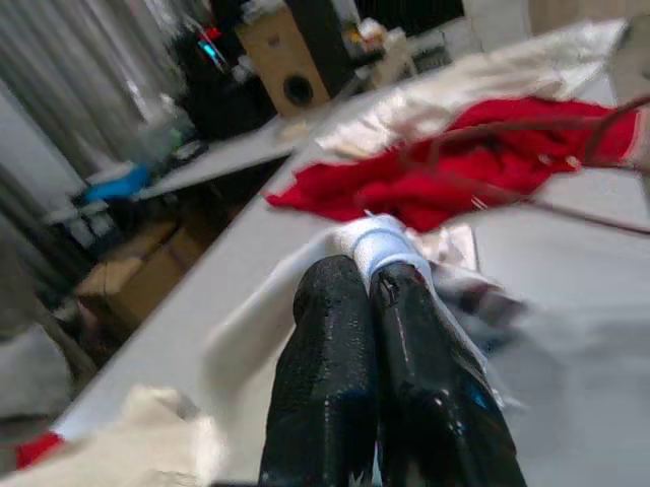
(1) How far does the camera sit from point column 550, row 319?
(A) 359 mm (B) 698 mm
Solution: A
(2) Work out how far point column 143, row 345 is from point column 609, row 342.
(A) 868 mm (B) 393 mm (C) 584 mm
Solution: C
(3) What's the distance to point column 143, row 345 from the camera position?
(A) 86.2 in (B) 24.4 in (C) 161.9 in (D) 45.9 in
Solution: B
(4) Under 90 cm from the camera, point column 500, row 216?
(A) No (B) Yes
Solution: B
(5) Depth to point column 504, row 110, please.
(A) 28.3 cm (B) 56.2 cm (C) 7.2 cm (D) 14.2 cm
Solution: B
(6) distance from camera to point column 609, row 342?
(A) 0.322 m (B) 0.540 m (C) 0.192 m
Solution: A
